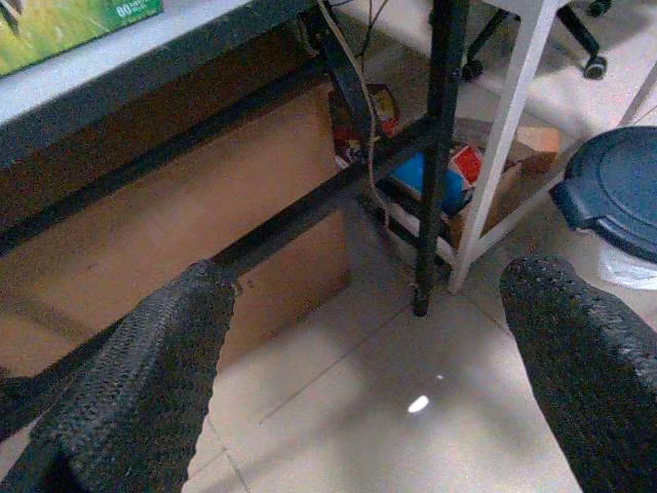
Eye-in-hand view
Prompt: Along the viewing direction, how far away is the spot at (399,377)?
Response: 81.4 centimetres.

Prompt: Does the spot at (593,201) appear deeper in the image than the spot at (463,466)? Write 1 for yes and 0 for no.
Response: 0

Prompt: Check whether the spot at (358,351) lies at a greater depth than the spot at (171,399). Write 1 for yes and 0 for no.
Response: 1

Prompt: Say the depth of the spot at (549,355).
Response: 8.1 centimetres.

Prompt: Can you tell how far the spot at (613,390) is from the camera?
Response: 6.3 centimetres.

Prompt: Distance of the spot at (358,351) relative to the spot at (171,399)?
Response: 80.4 centimetres.

Prompt: Calculate the distance from the spot at (593,201) to the spot at (399,377).
Response: 46.3 centimetres.

